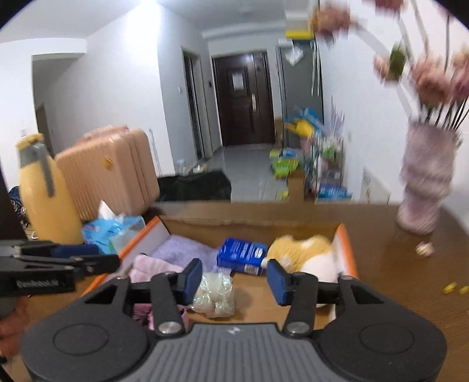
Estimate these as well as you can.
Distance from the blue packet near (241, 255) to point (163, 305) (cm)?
27.7 cm
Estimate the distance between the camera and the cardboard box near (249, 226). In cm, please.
35.9 cm
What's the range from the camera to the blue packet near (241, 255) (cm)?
33.9 cm
